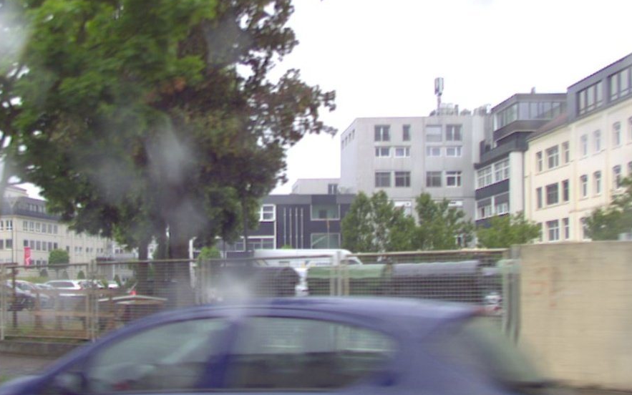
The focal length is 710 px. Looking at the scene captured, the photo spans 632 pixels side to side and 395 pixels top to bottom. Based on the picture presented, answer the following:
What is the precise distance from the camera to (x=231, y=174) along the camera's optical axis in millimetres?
15530

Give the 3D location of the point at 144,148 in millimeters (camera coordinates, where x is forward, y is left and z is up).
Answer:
(14063, 3414, 971)

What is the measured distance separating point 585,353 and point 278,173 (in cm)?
1386

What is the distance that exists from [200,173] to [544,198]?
67223mm

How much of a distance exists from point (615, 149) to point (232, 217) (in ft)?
170

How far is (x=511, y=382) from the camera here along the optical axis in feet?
13.8

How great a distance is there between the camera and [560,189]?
75.4 metres

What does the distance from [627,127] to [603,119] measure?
124 inches

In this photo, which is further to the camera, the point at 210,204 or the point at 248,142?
the point at 210,204

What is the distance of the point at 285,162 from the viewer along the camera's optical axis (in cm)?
1864

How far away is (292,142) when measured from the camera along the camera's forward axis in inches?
626

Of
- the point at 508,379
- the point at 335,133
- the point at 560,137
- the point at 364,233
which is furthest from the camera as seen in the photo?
the point at 560,137

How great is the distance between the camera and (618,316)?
9.89m

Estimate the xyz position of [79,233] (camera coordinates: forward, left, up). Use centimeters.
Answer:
(2069, 713, -99)

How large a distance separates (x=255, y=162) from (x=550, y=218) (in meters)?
63.7

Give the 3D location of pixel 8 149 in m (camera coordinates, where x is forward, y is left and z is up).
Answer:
(8.67, 3.90, 0.62)

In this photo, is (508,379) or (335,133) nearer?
(508,379)

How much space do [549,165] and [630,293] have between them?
235ft

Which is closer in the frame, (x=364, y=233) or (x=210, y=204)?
(x=210, y=204)

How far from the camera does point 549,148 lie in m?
77.9

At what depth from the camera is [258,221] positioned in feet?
99.7

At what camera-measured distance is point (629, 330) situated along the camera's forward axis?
32.0ft

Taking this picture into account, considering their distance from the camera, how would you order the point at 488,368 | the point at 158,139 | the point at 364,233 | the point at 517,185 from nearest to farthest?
the point at 488,368 → the point at 158,139 → the point at 364,233 → the point at 517,185
